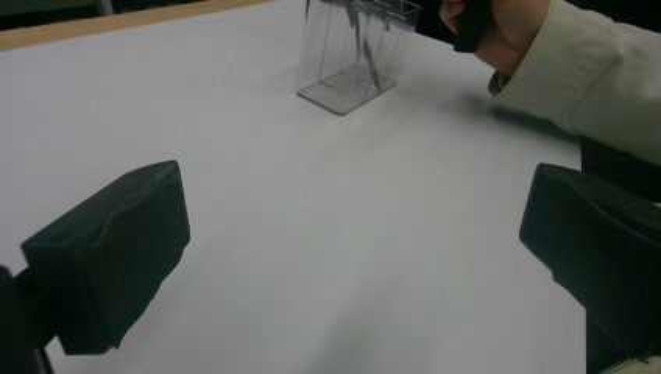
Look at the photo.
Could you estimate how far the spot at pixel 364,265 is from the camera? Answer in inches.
Around 7.9 inches
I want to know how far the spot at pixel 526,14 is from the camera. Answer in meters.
Around 0.310 meters
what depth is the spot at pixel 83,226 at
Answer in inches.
Around 2.2 inches
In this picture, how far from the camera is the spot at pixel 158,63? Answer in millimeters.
Around 344 millimeters
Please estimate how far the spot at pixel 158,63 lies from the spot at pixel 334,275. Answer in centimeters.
Around 29.3 centimeters
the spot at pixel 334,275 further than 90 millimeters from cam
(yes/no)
Yes
